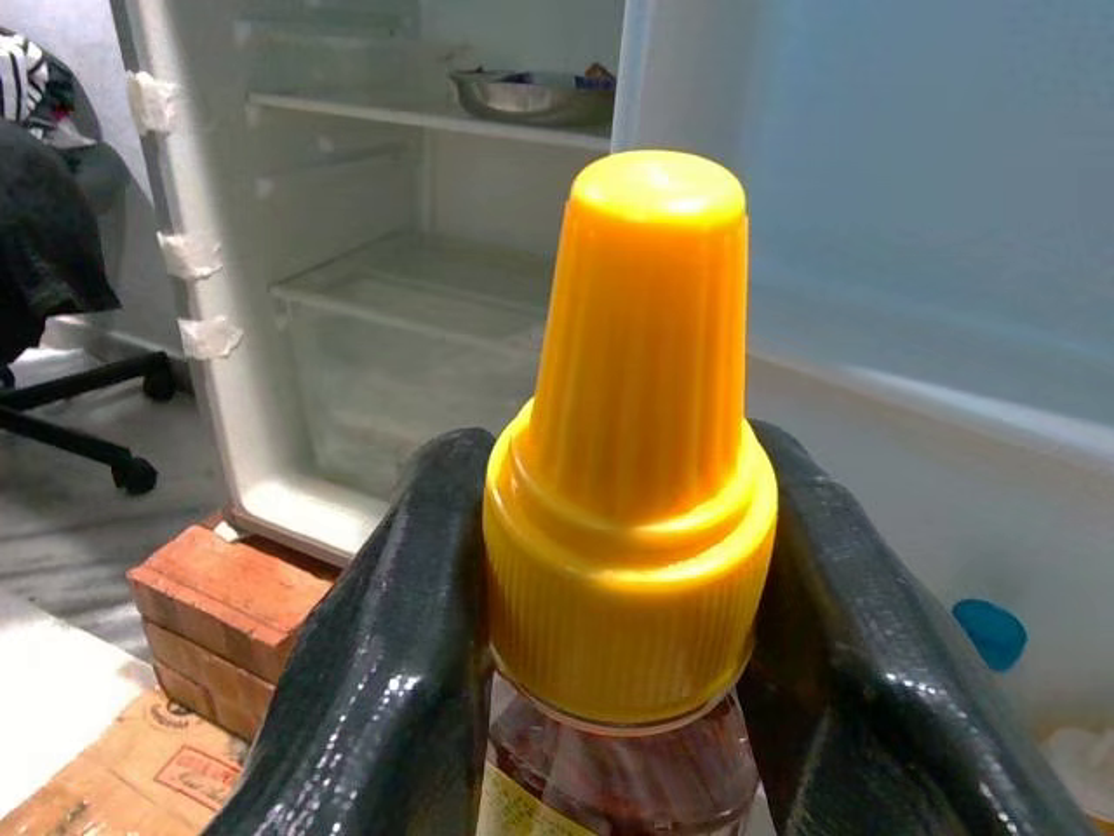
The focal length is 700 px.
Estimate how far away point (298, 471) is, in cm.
78.5
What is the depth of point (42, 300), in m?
0.88
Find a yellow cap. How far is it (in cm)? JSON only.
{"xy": [632, 495], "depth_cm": 6.0}
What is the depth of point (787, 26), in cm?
26.4
